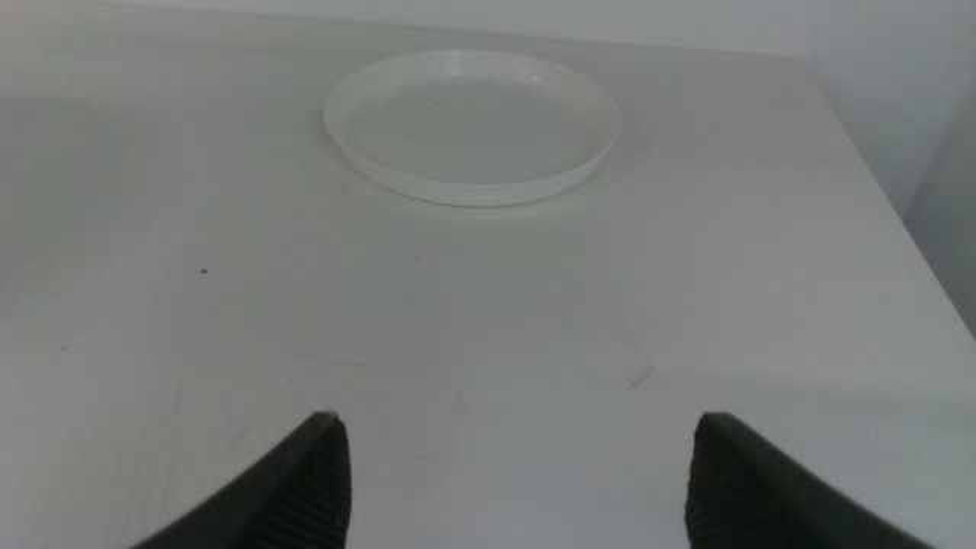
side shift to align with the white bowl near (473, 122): 1.8 centimeters to the left
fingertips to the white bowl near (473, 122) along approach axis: 36.9 centimeters
